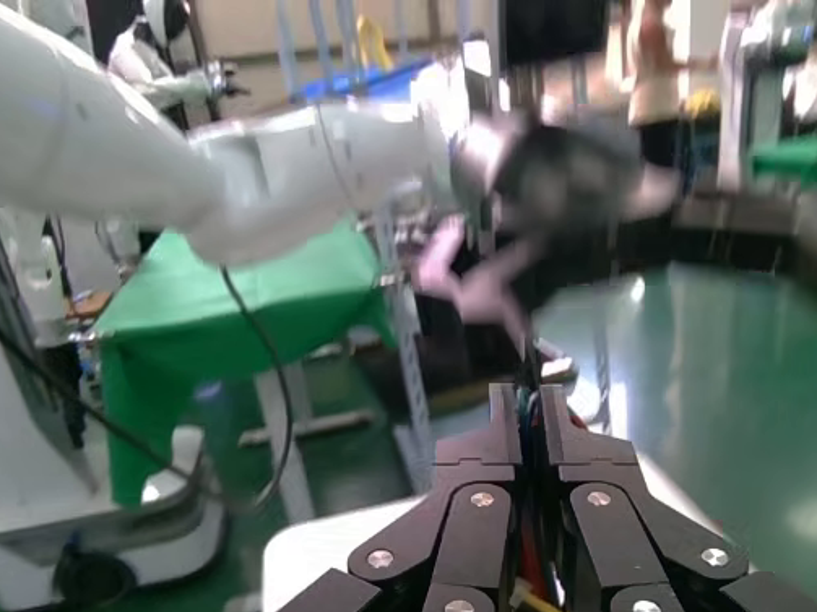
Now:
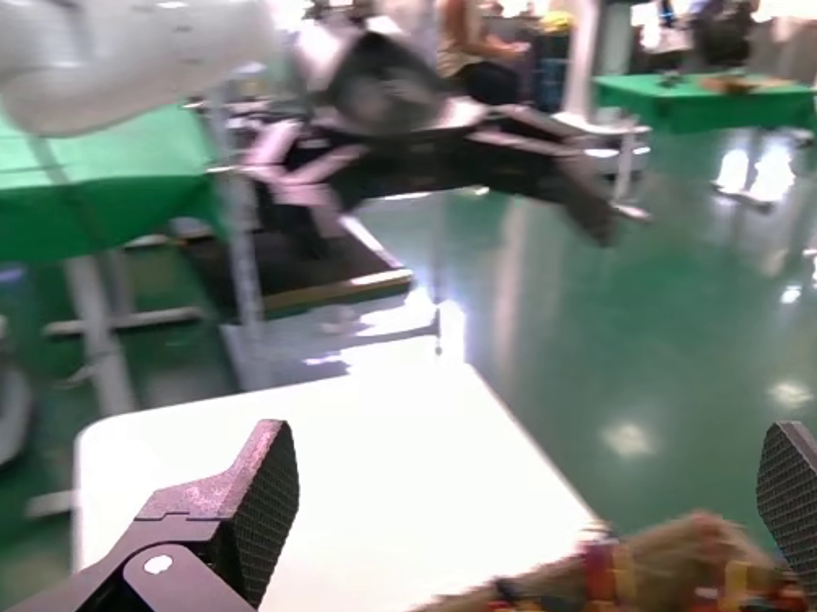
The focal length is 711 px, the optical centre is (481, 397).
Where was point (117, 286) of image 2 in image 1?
[297, 395]
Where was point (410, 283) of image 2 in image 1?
[575, 371]
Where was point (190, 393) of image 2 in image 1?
[366, 495]
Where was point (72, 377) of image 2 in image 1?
[263, 484]
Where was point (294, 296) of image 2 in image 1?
[461, 394]
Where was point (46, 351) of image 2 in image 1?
[239, 460]
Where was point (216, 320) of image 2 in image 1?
[387, 423]
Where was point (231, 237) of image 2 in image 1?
[400, 343]
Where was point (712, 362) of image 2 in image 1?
out of view
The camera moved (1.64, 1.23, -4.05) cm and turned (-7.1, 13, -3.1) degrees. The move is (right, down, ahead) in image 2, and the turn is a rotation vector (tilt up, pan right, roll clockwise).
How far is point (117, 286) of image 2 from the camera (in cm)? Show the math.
Same point in image 1: (297, 395)
Lens distortion: small
With the camera's turn undone = (297, 395) rotated by (7.1, -13, 3.1) degrees = (111, 286)
Shift in x = 111 - 117 = -6 px, too small to triangulate
Estimated depth ≈ 256.8 cm
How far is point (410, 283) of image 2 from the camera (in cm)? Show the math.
Same point in image 1: (575, 371)
Lens distortion: small
With the camera's turn undone = (575, 371) rotated by (7.1, -13, 3.1) degrees = (417, 283)
Shift in x = 417 - 410 = 7 px, too small to triangulate
Estimated depth ≈ 199.4 cm
